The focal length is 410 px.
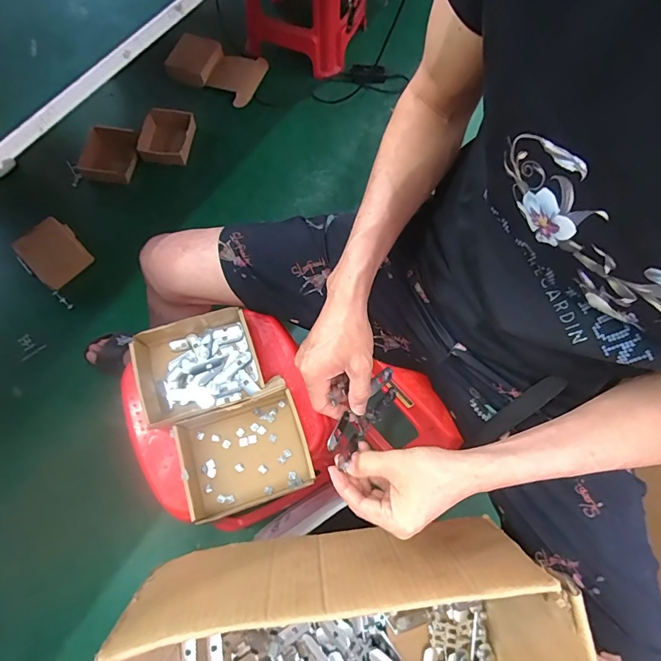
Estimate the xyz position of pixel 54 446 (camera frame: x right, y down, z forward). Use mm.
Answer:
(-735, 310, 1088)

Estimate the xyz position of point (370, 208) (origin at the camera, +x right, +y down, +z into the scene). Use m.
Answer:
(0.043, -0.132, 0.443)

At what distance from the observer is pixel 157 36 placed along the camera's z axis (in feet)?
1.601

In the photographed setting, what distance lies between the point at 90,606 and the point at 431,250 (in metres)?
1.070

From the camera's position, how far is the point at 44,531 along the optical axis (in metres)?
1.018

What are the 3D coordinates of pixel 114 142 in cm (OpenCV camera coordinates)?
(-66.0, -57.4, 124.6)

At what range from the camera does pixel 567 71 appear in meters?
0.237

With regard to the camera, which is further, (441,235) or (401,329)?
(401,329)

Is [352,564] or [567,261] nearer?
[567,261]

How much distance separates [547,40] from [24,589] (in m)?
1.367

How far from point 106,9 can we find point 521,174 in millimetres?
517

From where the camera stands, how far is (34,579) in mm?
974

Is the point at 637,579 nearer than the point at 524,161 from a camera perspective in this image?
No

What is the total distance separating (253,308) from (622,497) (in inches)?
21.26

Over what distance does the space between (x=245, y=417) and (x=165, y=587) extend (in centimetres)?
22.9

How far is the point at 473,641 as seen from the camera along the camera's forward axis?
56.1 centimetres

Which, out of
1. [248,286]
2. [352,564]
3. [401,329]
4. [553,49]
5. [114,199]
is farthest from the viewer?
[114,199]

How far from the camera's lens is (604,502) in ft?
1.536

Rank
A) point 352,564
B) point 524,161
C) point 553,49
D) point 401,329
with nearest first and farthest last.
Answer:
point 553,49 < point 524,161 < point 352,564 < point 401,329

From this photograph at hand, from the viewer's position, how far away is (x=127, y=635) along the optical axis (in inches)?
14.76

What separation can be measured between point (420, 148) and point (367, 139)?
3.154 ft

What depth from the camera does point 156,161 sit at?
4.116 feet

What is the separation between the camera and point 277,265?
0.574 metres
